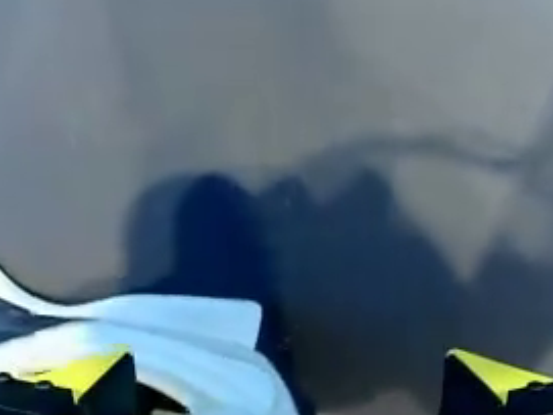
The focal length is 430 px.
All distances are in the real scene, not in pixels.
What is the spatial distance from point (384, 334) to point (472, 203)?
8.7 cm

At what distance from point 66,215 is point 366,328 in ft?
0.547

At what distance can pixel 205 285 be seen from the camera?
21.1 centimetres

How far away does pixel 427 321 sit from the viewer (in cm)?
21.7

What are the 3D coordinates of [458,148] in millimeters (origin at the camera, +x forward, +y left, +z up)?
(225, -101, 33)

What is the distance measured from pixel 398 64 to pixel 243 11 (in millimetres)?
92

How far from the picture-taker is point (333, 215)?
21.7 cm

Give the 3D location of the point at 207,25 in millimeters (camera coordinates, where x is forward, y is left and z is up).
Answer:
(219, 39, 99)

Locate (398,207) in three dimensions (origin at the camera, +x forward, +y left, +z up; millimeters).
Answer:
(220, -64, 0)

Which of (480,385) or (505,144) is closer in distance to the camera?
(480,385)

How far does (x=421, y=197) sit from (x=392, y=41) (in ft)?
0.294

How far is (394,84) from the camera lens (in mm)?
225

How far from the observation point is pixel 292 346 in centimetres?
21.2

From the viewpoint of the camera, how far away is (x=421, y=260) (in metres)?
0.219

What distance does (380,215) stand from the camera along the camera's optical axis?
21.9 cm

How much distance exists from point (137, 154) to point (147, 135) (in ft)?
0.035

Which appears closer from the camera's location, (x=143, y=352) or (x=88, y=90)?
(x=143, y=352)

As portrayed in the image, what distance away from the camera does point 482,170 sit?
0.739 feet

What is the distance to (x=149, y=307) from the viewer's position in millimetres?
187

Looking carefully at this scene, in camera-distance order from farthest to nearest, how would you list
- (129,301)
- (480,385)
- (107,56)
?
(107,56)
(129,301)
(480,385)

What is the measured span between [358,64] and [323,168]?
6.2cm

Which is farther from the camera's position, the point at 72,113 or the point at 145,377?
the point at 72,113

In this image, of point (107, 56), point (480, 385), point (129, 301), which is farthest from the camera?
point (107, 56)
